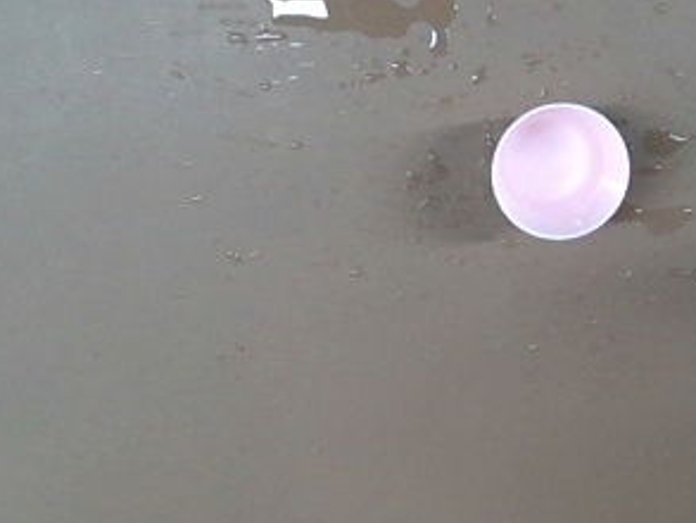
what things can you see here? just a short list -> a pink cup, a grey surface, some spilled liquid
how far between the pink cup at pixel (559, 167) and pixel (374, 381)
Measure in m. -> ~0.195 m
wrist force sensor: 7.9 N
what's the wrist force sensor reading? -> the wrist force sensor reads 7.9 N.
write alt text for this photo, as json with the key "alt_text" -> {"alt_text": "a round pink cup seen from above on a wet grey surface"}
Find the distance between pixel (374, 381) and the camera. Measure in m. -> ~0.631 m
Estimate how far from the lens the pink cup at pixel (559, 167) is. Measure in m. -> ~0.550 m
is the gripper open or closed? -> can't tell, since no part of the gripper is visible in the photo.
